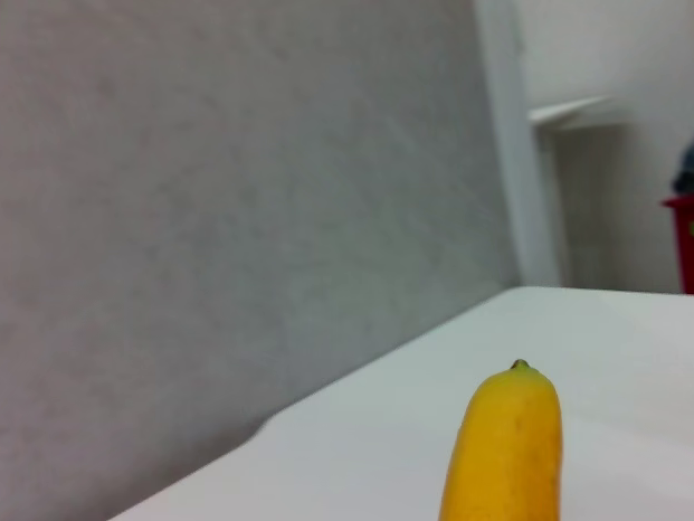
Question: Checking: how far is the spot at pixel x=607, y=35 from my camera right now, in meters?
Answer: roughly 2.163 m

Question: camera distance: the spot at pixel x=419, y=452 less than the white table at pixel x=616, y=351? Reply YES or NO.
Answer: YES

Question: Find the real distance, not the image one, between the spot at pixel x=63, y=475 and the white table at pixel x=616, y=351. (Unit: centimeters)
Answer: roughly 47.6 cm

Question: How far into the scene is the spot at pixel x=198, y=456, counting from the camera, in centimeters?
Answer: roughly 61.8 cm

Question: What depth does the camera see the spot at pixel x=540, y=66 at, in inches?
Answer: roughly 92.6 in

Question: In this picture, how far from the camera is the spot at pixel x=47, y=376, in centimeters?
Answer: roughly 53.7 cm

